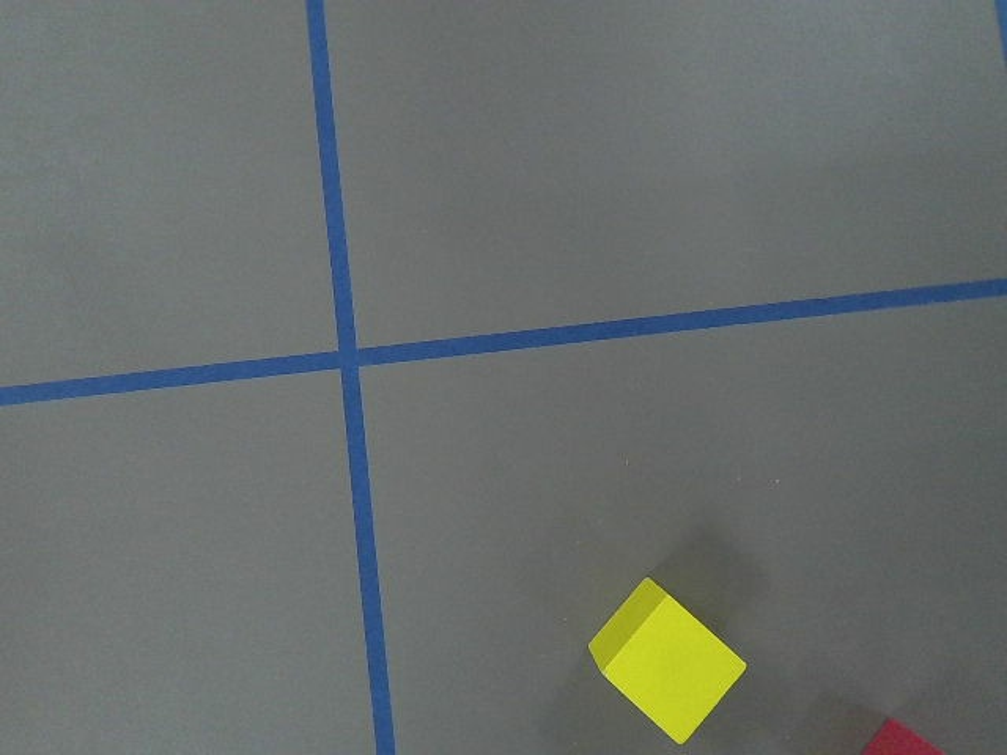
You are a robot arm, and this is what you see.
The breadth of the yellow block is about seven centimetres.
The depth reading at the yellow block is thirty-five centimetres.
